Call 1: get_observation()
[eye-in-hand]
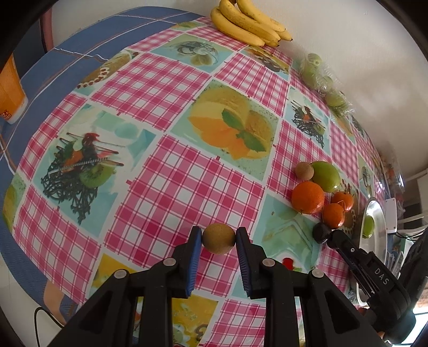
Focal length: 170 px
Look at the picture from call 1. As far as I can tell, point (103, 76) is fifteen centimetres from the camera.
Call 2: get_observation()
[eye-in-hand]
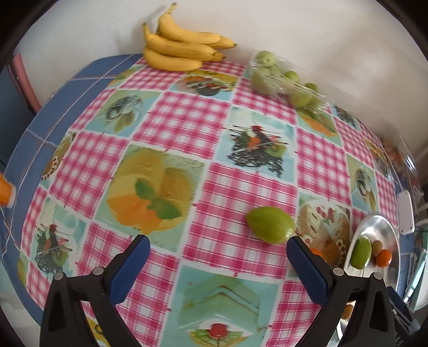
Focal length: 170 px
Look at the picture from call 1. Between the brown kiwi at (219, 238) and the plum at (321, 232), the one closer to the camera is the brown kiwi.
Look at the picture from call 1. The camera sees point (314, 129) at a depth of twenty-five centimetres.
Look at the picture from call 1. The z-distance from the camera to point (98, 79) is fourteen centimetres.
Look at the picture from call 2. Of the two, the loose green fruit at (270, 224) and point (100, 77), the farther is point (100, 77).
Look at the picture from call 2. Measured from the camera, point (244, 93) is twenty-eight centimetres away.
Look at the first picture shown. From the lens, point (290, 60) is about thirty-three centimetres away.
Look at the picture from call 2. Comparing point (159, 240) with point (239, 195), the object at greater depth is point (239, 195).
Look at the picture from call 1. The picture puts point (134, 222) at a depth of thirteen centimetres.
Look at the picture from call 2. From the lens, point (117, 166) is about nineteen centimetres away.
